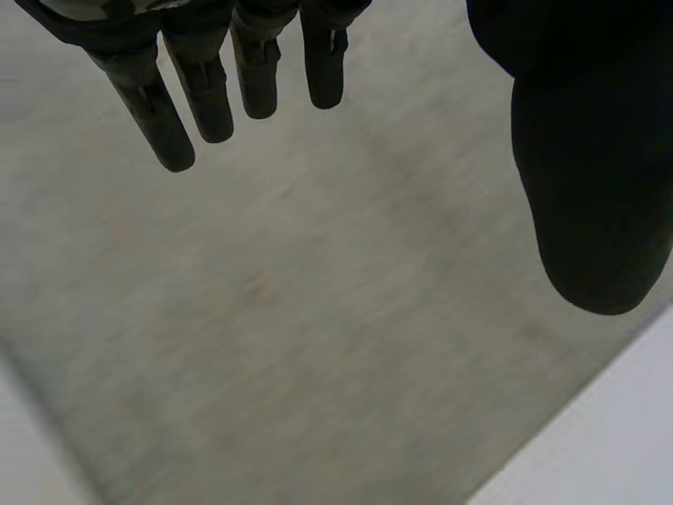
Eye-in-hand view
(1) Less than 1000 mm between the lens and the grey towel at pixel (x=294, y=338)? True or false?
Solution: True
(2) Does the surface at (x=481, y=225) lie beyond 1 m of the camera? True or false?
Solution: False
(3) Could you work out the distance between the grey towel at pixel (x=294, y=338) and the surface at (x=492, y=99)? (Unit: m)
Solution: 0.481 m
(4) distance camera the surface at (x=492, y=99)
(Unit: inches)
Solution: 25.7 in
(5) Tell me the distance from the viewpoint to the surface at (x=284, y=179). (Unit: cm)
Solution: 60.5 cm
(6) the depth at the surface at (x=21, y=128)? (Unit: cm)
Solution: 58.7 cm
